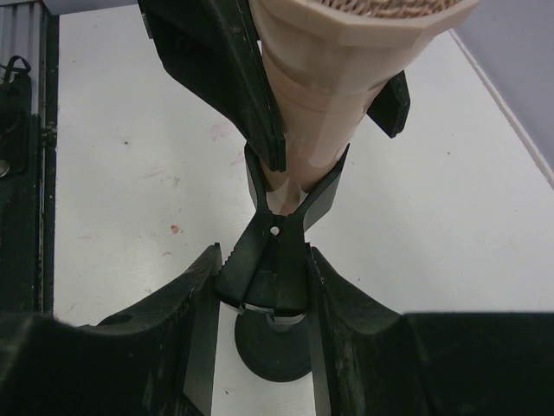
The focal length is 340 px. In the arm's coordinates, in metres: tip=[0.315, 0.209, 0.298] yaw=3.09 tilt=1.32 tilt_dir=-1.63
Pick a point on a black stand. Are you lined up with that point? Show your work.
Black stand: at (273, 350)
Going straight down, the gripper lands at: (265, 254)
Error right in the picture ≈ 0.008 m
Error up in the picture ≈ -0.024 m
Picture right, in the arm's axes = (cos(yaw), sin(yaw)) = (cos(3.09), sin(3.09)) = (-0.999, 0.052)
Picture up, in the arm's axes = (-sin(yaw), cos(yaw)) = (-0.052, -0.999)
Move = error right * picture right + error up * picture up = 0.008 * (-0.999, 0.052) + (-0.024) * (-0.052, -0.999) = (-0.007, 0.024) m
Goal = tip + move = (0.315, 0.209) + (-0.007, 0.024) = (0.308, 0.233) m
Length of the move = sqrt((-0.007)^2 + 0.024^2) = 0.025 m
Lined up (within 0.02 m)? 0.025 >= 0.02, so no
